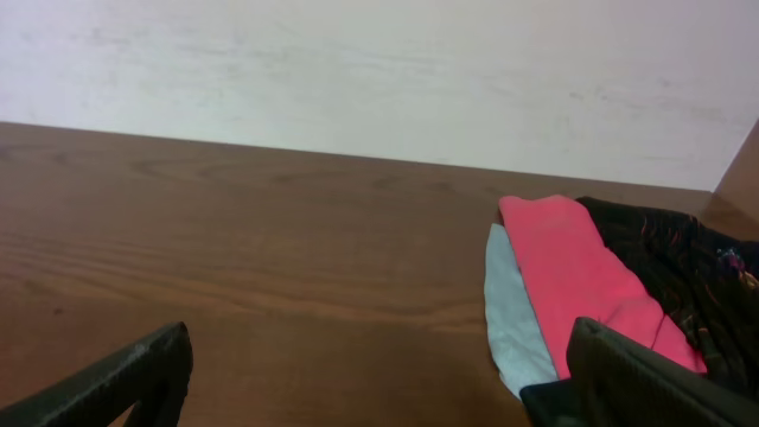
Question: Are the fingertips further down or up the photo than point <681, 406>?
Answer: up

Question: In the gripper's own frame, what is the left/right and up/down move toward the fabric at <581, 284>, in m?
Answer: right 0.193 metres / down 0.142 metres

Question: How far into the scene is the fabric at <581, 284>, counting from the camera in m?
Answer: 0.363 metres

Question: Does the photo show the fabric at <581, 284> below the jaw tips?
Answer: no

